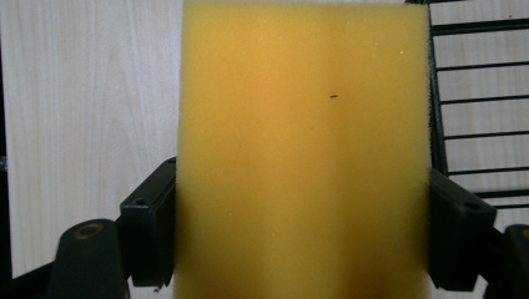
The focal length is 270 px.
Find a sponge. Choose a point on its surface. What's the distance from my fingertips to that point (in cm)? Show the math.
Where the fingertips would meet: at (285, 165), depth ≈ 11.2 cm
Sponge: at (302, 165), depth ≈ 6.2 cm
Forward = object depth − fingertip depth = 6.2 − 11.2 = -5.0 cm
Right of the fingertips ≈ 0.0 cm
Down from the fingertips ≈ -0.3 cm
Straight-line distance = √(forward² + right² + down²) = √((-5.0)² + 0.0² + (-0.3)²) = 5.0 cm
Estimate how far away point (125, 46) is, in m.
0.172
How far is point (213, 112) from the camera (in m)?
0.063
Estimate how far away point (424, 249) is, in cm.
6.6
